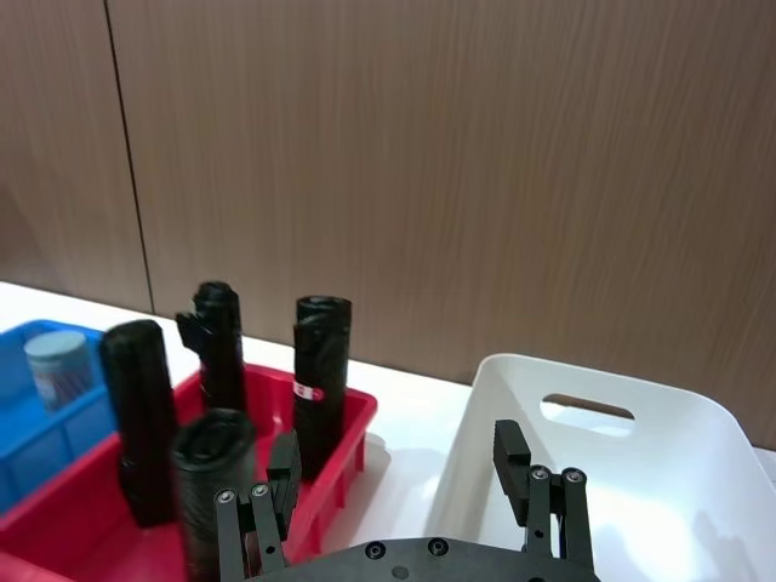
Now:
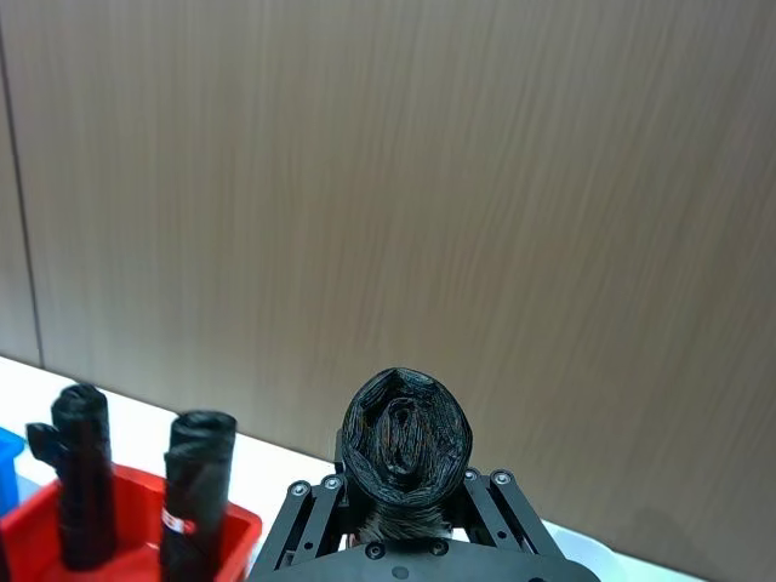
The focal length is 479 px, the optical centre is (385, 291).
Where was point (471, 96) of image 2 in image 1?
out of view
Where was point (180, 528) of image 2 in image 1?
[310, 395]
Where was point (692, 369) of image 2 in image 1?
out of view
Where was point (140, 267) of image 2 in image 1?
[237, 206]
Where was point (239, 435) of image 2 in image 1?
hidden
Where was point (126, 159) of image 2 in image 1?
[222, 106]
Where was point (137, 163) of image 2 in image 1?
[231, 107]
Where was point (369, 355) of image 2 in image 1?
[454, 263]
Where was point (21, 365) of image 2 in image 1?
[136, 313]
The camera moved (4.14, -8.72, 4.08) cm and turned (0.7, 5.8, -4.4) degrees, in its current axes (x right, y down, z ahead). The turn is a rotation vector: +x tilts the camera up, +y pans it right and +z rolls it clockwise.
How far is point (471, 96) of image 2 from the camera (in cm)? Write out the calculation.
Same point in image 1: out of view, so can't triangulate
Depth by eye: about 39.2 cm
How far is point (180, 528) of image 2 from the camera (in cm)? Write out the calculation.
Same point in image 1: (310, 395)
Lens distortion: small
With the camera's turn undone = (310, 395) rotated by (-0.7, -5.8, 4.4) degrees = (251, 395)
Disparity in y = 395 - 528 = -133 px
Pixels from centre = 395 - 291 = 104 px
Depth = (focal length * move down - pixels from centre * move ahead) / disparity = (479 * (-8.72) - 104 * 4.08) / (-133) = (-4176.88 - 424.32) / (-133) = -4601.2 / (-133) = 34.6 cm
